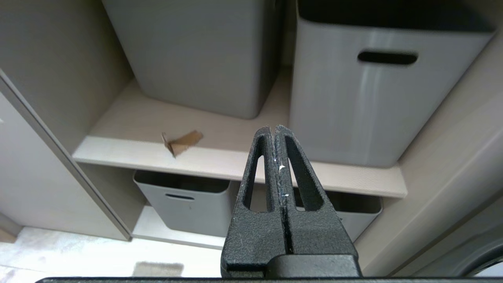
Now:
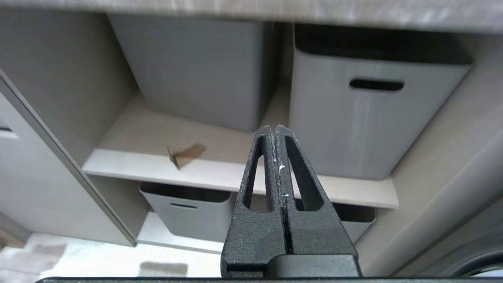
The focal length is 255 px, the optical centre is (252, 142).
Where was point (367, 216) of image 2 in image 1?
[373, 206]
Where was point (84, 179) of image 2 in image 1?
[76, 169]
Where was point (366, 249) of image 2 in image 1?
[371, 241]
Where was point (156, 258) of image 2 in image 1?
[153, 253]
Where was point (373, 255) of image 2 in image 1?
[379, 248]
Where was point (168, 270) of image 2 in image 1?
[165, 266]
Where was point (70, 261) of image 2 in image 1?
[64, 257]
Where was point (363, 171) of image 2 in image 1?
[369, 158]
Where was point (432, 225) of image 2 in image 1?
[443, 213]
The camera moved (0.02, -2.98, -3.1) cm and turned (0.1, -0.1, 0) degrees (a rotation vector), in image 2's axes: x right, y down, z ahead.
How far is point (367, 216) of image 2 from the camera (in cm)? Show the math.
Match in image 1: (373, 206)
Lens distortion: small
With the camera's turn undone = (373, 206) rotated by (-0.1, 0.1, 0) degrees = (374, 207)
Disparity in y = 207 - 216 = -9 px, too small to triangulate
Depth ~ 66.7 cm
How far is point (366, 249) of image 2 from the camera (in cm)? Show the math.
Match in image 1: (371, 241)
Lens distortion: small
With the camera's turn undone = (371, 241) rotated by (-0.1, 0.1, 0) degrees = (372, 242)
Disparity in y = 242 - 249 = -7 px, too small to triangulate
Depth ~ 70.4 cm
